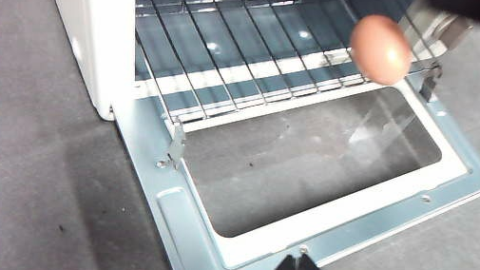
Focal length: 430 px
A gripper closing on the egg needs an opening of about 41 millimetres.
A string stretched from the table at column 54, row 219 to the egg at column 379, row 49 would measure 256 millimetres.
Relative to the camera, the egg sits at a depth of 311 millimetres.
